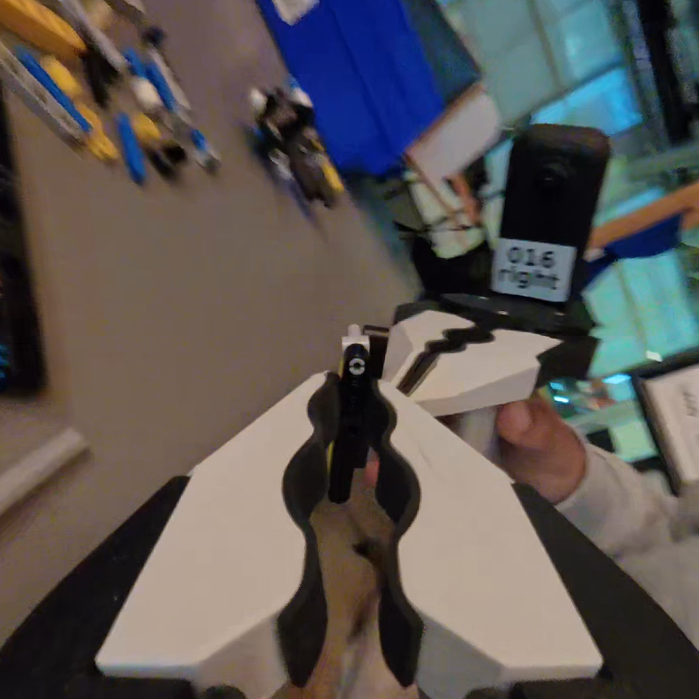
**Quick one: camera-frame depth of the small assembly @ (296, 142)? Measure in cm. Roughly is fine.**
34 centimetres

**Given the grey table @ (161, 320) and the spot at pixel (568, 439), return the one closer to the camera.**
The grey table @ (161, 320)

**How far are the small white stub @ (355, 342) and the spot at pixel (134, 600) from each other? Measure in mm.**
98 millimetres

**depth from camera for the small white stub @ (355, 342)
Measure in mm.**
153 millimetres

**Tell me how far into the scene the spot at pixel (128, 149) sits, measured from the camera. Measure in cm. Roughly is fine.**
19 centimetres

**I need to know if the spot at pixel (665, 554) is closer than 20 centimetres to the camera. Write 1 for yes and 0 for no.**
0

